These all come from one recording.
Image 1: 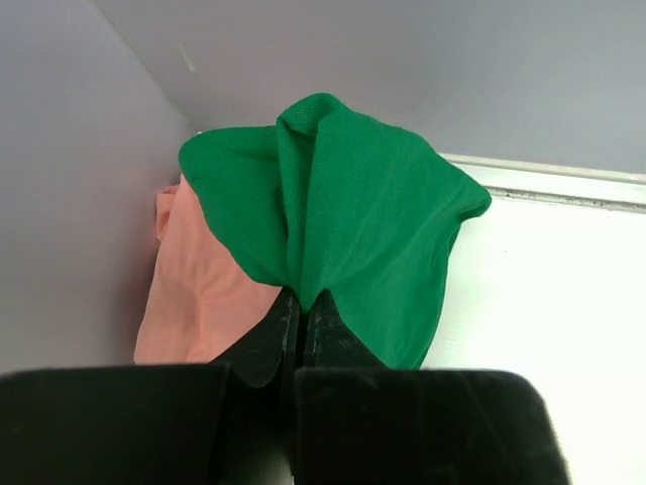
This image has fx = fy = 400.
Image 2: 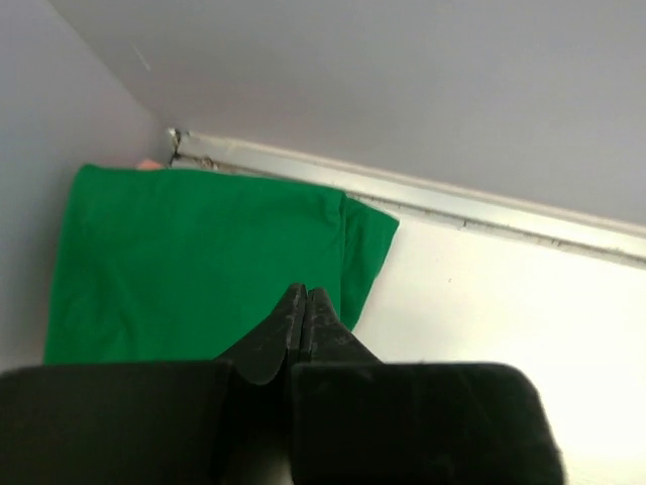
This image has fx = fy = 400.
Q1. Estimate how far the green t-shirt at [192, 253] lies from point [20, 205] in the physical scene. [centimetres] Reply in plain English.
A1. Measured in 3D, the distance from point [20, 205] to the green t-shirt at [192, 253] is 12.7 centimeters.

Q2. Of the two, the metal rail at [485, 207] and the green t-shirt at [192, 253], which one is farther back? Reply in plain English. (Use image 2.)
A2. As for the metal rail at [485, 207] and the green t-shirt at [192, 253], the farther away is the metal rail.

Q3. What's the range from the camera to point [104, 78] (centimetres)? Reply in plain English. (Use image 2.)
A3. The camera sees point [104, 78] at a depth of 33.2 centimeters.

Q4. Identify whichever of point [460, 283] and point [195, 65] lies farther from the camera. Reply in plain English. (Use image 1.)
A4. Of point [460, 283] and point [195, 65], the more distant from the viewpoint is point [460, 283].

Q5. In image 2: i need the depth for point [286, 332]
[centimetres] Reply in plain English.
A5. Point [286, 332] has a depth from the camera of 9.6 centimeters.

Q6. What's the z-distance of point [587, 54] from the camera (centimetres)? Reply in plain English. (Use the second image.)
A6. The z-distance from the camera to point [587, 54] is 19.7 centimeters.

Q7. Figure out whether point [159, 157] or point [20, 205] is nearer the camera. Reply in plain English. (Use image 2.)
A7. Looking at point [20, 205] and point [159, 157], the camera sits closer to point [20, 205].

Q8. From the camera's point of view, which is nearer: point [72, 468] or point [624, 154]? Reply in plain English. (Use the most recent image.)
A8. Comparing how far point [72, 468] and point [624, 154] are from the camera, the nearer is point [72, 468].

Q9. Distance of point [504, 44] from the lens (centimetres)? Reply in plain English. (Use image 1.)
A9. Measured from the camera, point [504, 44] is 24.3 centimeters away.

